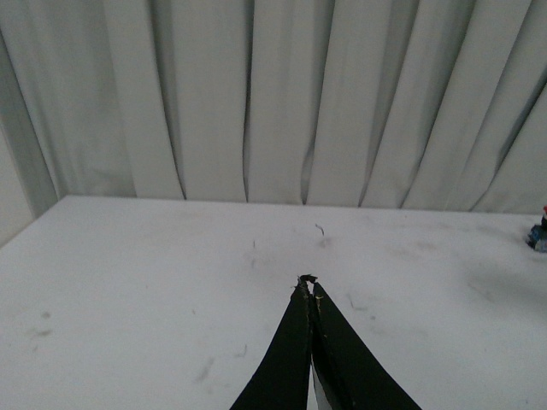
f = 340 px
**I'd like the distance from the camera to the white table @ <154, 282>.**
~19.1 inches

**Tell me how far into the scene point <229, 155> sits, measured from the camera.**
~24.3 inches

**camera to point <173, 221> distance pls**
~24.5 inches

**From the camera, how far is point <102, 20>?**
~19.8 inches

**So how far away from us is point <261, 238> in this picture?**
~23.0 inches

